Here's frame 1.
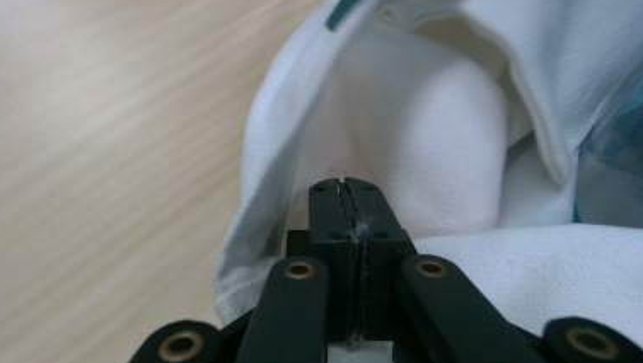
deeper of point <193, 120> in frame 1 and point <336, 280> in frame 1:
point <193, 120> in frame 1
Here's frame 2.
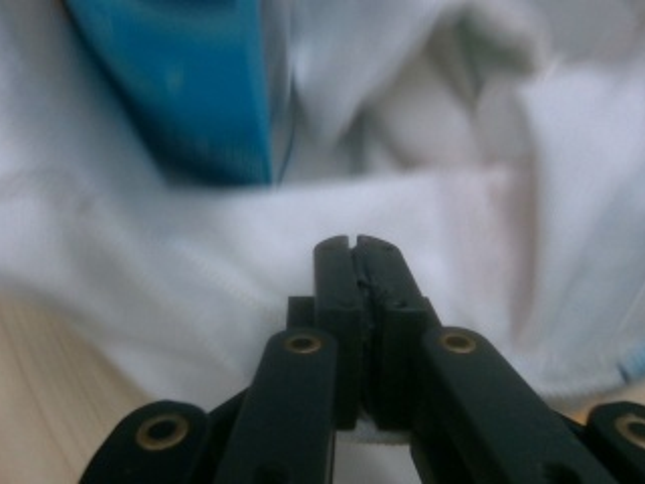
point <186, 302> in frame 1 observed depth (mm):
132
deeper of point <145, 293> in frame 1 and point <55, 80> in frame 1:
point <55, 80> in frame 1
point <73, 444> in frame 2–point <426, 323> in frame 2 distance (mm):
113
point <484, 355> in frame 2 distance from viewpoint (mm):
68
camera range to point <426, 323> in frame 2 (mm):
77
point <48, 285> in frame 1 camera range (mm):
137
